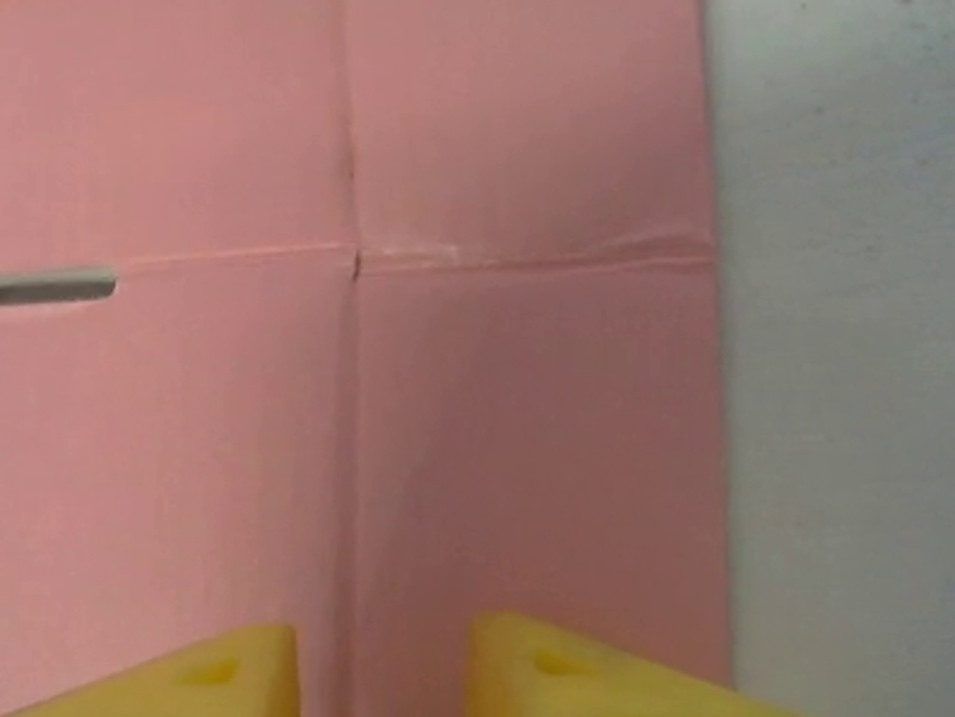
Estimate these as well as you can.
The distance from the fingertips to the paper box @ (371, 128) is 0.06 m.
